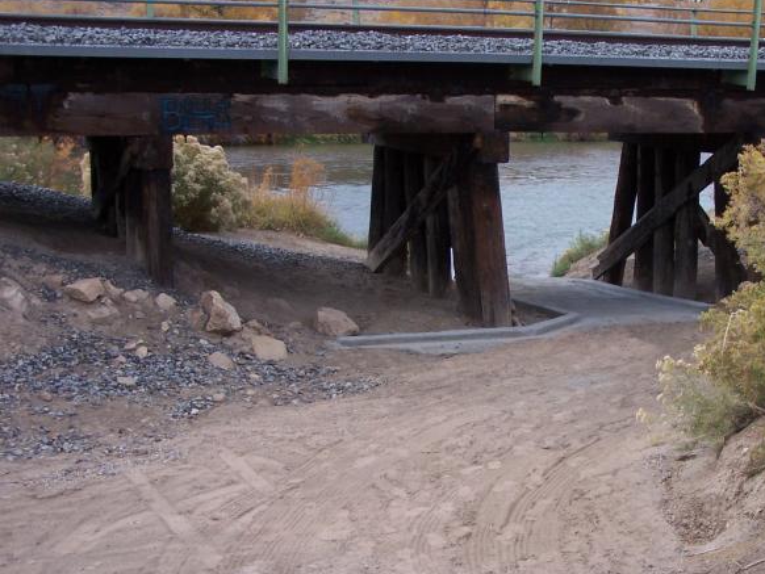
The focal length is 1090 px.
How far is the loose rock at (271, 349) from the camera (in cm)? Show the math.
Opposite edges: (251, 348), (286, 348)
Physical span ≈ 29.4 cm
Span in pixels = 286 − 251 = 35 px
Distance from the camera = focal length × physical span ÷ span in pixels = 1090 × 29.4 ÷ 35 = 915.6 cm
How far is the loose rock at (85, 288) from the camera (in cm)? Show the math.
Opposite edges: (65, 292), (105, 284)
Physical span ≈ 33.0 cm
Span in pixels = √((105 − 65)² + (292 − 284)²) = 41 px
Distance from the camera = focal length × physical span ÷ span in pixels = 1090 × 33.0 ÷ 41 = 877.3 cm
